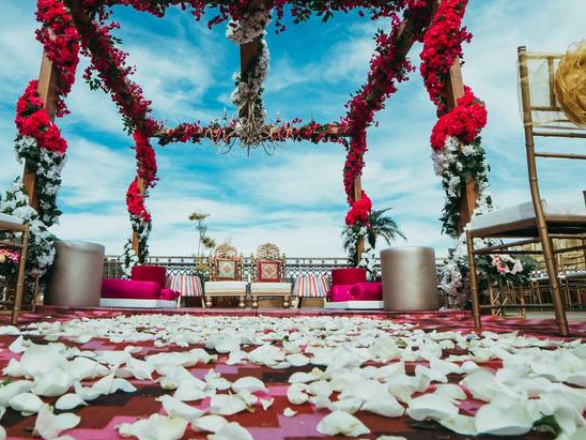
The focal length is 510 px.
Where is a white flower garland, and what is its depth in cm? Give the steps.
Location: (256, 71)
Edge pixels: (250, 123), (251, 12)
Size in the image = √((251 - 250)² + (123 - 12)²) = 111 px
Real size ≈ 95.7 cm
Distance = focal length × real size / size in the image = 510 × 95.7 / 111 = 439.7 cm
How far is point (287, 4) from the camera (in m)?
3.662
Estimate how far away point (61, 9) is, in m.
3.584
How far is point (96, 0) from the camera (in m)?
3.666
